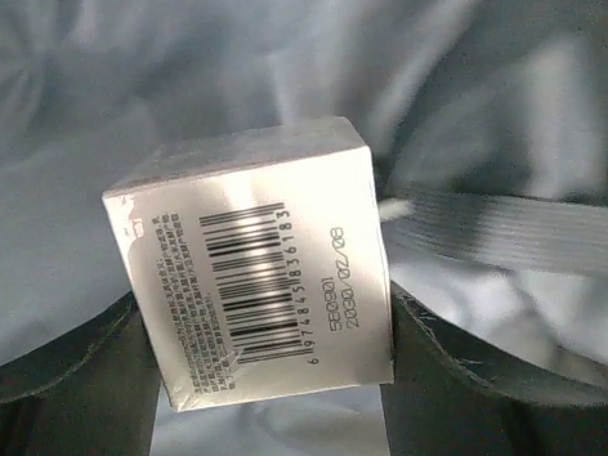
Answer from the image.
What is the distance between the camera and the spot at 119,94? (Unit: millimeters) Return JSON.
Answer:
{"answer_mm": 159}
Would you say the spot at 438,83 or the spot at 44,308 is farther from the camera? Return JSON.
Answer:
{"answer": "spot at 44,308"}
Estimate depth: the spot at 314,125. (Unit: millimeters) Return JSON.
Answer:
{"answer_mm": 156}
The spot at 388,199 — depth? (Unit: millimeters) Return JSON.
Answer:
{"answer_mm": 171}
